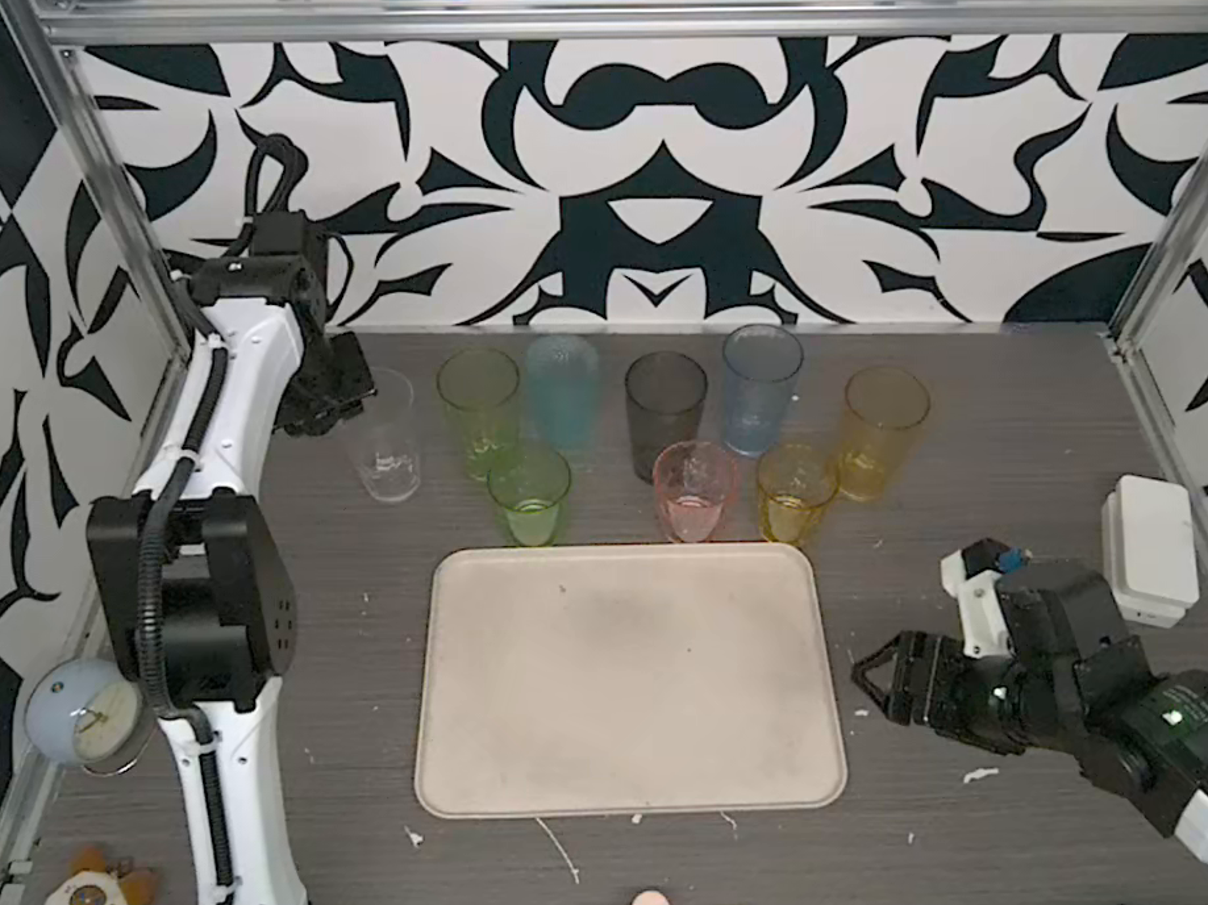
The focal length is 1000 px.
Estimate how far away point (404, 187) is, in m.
1.129
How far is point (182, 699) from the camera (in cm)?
59.5
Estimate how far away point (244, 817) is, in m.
0.625
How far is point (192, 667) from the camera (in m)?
0.585
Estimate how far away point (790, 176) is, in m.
1.126
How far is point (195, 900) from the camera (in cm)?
63.4
